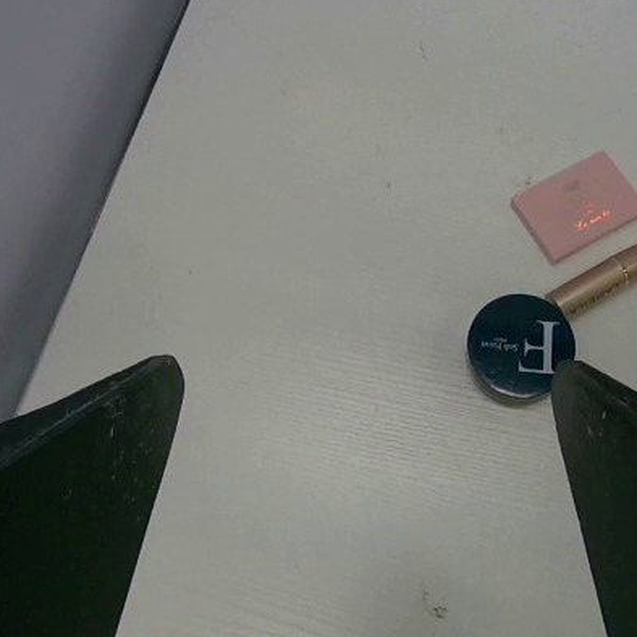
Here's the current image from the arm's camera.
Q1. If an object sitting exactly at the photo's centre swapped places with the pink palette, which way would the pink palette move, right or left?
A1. Left.

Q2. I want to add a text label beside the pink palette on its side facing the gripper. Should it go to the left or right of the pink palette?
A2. Left.

